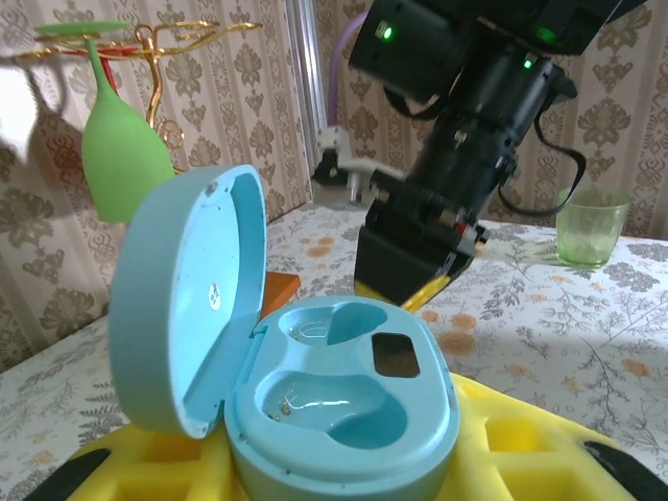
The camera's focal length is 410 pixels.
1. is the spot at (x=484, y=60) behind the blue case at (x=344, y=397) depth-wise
yes
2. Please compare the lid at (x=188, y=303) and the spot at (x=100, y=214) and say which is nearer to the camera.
the lid at (x=188, y=303)
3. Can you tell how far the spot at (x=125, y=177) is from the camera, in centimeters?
36.9 cm
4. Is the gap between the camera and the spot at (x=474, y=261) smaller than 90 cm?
yes
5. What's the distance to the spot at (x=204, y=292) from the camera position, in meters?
0.081 m
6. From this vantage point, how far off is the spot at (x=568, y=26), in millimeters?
212 mm
